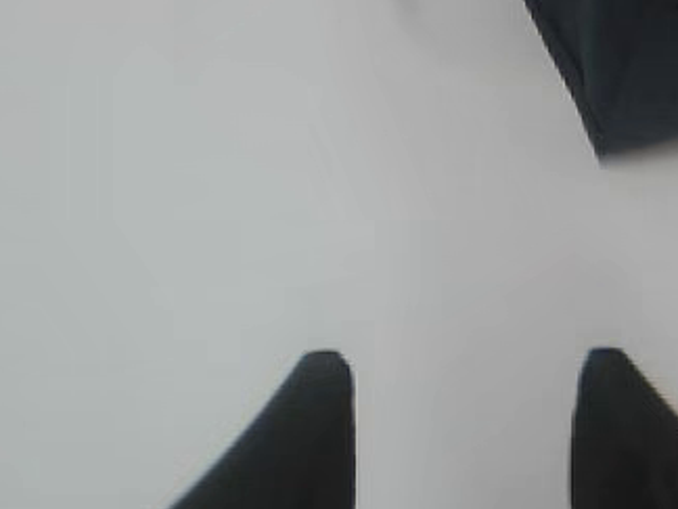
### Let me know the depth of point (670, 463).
9.1 cm

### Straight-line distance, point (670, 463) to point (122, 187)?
38.5 cm

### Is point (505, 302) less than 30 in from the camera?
yes

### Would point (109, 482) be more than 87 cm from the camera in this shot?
no

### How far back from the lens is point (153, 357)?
40.7 cm

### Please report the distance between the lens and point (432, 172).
42.8 cm

